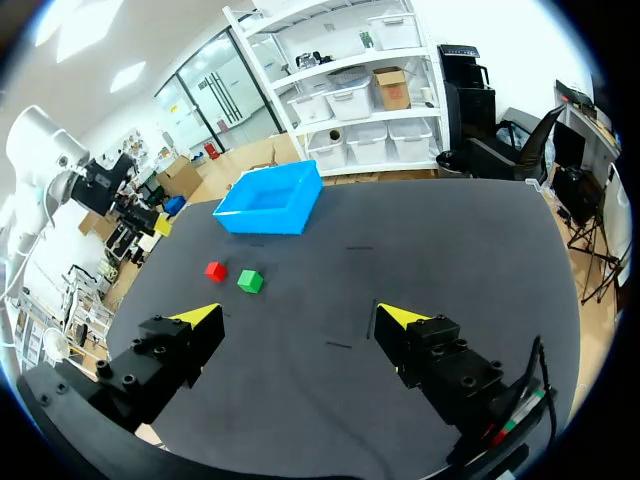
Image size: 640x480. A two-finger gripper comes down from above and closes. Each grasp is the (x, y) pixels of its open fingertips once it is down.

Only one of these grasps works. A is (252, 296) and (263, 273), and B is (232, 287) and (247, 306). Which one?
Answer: A

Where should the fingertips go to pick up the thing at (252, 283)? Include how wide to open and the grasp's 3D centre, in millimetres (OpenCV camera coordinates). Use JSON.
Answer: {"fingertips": [[241, 290], [265, 275]], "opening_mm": 54, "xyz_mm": [-99, 90, 367]}

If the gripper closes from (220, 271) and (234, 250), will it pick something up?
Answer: No

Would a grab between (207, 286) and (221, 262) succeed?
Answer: Yes

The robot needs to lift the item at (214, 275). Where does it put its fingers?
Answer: [[216, 287], [223, 260]]

